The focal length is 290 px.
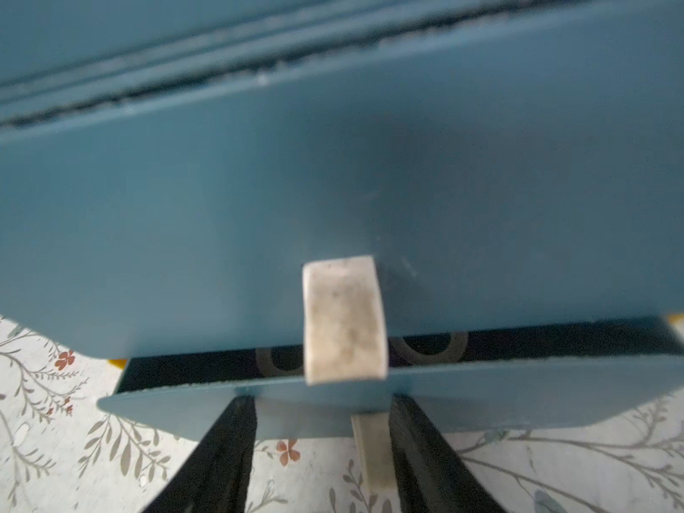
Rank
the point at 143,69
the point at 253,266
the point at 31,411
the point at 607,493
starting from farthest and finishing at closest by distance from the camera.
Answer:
the point at 31,411 → the point at 607,493 → the point at 253,266 → the point at 143,69

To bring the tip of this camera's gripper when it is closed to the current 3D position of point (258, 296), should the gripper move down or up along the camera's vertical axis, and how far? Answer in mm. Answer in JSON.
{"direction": "up", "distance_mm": 40}

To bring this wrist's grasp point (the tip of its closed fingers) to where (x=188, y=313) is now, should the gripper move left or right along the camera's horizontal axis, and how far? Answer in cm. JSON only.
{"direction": "left", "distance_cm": 3.4}

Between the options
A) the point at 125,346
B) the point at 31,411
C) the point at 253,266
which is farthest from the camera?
the point at 31,411

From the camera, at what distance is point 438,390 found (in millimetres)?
88

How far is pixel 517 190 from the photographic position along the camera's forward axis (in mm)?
49

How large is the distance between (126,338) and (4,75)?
67 millimetres

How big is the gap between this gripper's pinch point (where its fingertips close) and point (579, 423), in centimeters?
10.8

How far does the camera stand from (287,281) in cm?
6.4

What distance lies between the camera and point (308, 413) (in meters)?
0.107

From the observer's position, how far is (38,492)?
0.144 m

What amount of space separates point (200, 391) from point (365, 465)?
6.1 cm

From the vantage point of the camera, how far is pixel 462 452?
135 millimetres

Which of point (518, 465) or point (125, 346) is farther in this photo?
point (518, 465)

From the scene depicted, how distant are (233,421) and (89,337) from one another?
50 millimetres

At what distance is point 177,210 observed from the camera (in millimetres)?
48

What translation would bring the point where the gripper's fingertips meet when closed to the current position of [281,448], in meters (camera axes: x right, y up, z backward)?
(-0.024, -0.041, -0.047)

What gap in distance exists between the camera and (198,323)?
0.077 meters

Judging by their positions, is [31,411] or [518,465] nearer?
[518,465]

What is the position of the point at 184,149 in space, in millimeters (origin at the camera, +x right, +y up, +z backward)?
(-24, 15, -41)

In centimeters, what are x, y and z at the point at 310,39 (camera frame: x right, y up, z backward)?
(-0.4, 2.5, -3.5)

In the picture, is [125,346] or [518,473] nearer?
[125,346]

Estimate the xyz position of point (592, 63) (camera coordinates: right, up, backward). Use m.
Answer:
(0.030, 0.022, -0.037)

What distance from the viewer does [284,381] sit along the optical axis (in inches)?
3.23

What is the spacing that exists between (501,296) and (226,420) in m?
0.077

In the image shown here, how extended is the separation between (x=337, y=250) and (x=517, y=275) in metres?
0.040

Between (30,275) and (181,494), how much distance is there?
0.182 ft
